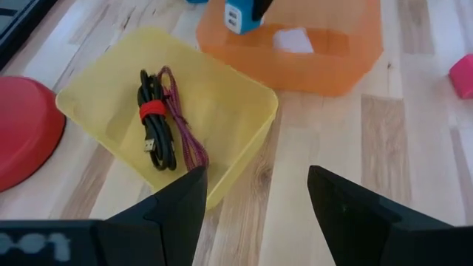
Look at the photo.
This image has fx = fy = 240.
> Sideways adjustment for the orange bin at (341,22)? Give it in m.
To line the gripper up with the orange bin at (341,22), it needs to move 0.133 m right.
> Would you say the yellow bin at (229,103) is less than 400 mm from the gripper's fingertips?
yes
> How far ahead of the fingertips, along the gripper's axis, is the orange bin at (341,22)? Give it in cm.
Measured along the approach axis, the fingertips are short of the orange bin at (341,22) by 27.0 cm.
